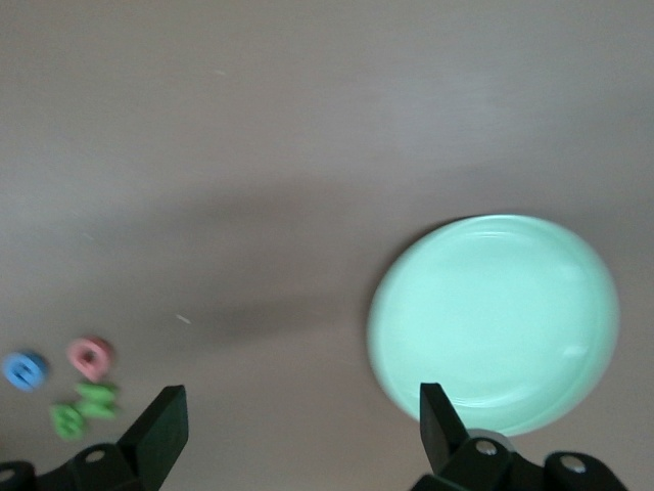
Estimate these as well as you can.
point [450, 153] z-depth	12.7 inches
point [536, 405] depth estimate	13.8 inches
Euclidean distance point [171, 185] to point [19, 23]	6.5 inches
